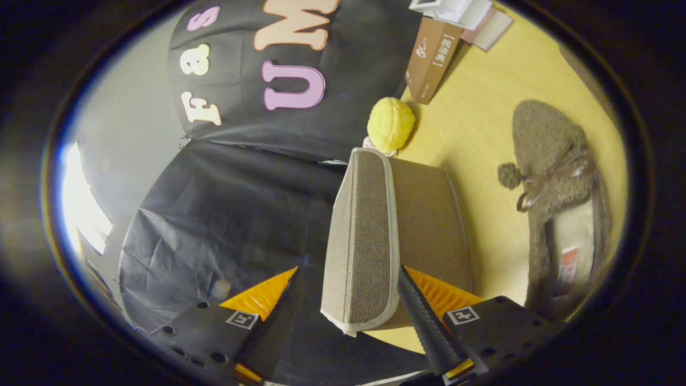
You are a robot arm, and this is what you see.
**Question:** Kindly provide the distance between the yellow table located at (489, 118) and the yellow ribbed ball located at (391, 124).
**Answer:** approx 0.264 m

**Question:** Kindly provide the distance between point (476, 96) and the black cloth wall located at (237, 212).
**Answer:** approx 0.996 m

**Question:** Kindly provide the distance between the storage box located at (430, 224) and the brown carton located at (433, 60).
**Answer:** approx 0.380 m

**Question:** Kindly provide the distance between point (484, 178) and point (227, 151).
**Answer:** approx 1.261 m

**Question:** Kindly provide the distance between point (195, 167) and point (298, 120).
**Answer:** approx 0.726 m

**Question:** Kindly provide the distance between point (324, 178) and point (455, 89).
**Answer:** approx 0.824 m

